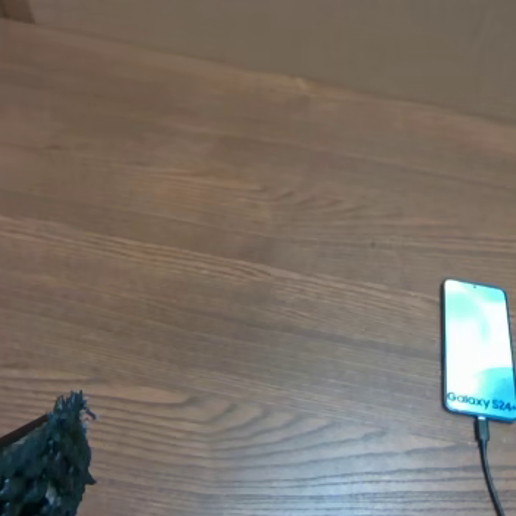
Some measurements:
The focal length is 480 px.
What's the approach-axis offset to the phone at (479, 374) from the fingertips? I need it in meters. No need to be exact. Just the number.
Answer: 0.32
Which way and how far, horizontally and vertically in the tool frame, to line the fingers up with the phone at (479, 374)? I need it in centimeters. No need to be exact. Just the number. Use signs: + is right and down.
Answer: 16, 24
